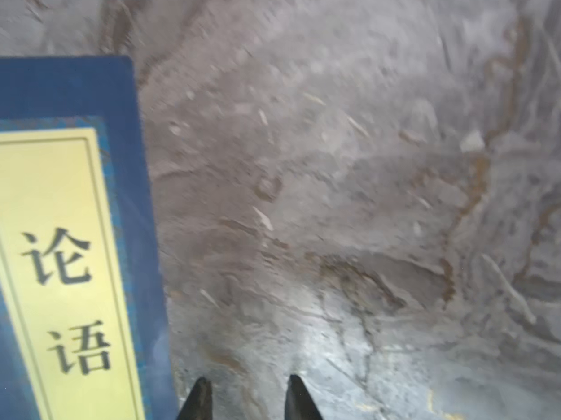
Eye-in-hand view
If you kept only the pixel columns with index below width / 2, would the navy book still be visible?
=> yes
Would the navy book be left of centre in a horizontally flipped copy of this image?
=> no
